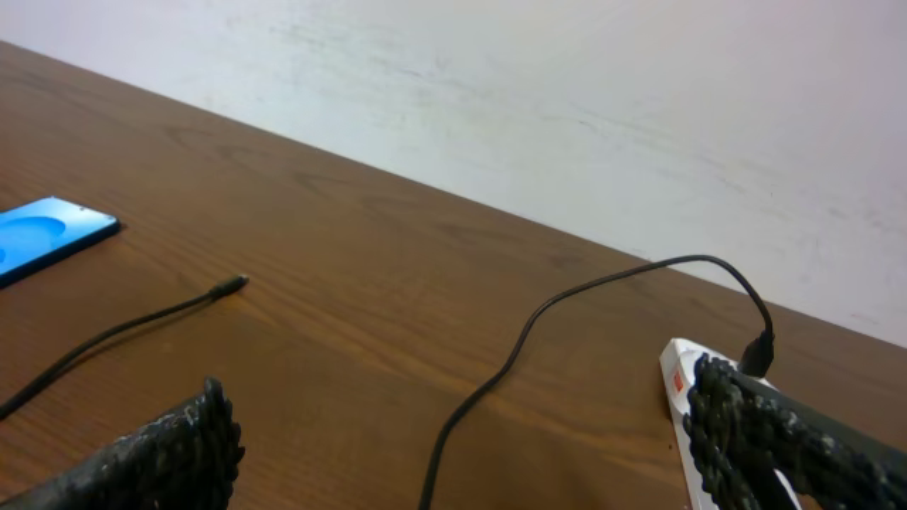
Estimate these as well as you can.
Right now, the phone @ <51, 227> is 42 cm from the gripper tips.
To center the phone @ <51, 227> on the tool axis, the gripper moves 32 cm left and 6 cm down.
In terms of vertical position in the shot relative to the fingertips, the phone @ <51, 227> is further up.
